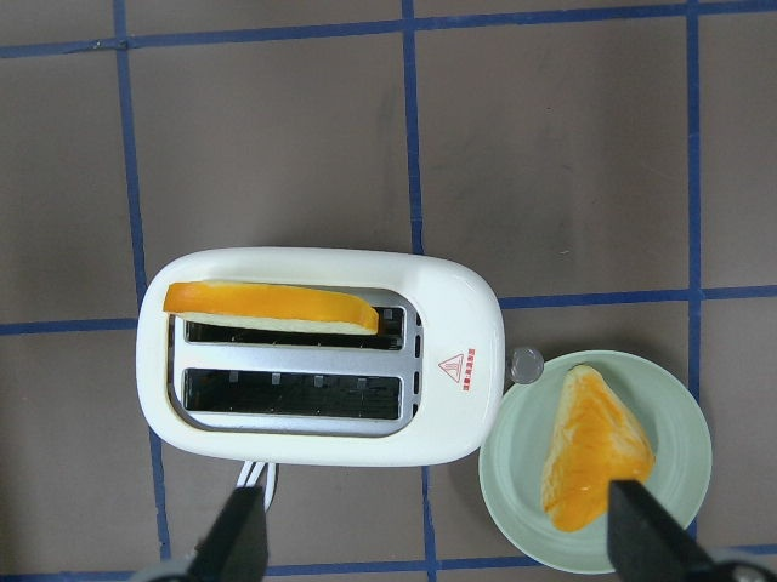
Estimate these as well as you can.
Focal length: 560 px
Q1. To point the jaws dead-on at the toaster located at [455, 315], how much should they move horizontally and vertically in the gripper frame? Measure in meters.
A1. right: 0.025 m; up: 0.028 m

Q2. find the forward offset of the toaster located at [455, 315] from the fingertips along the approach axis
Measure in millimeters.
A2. roughly 173 mm

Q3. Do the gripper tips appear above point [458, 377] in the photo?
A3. no

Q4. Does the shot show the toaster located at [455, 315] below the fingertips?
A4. no

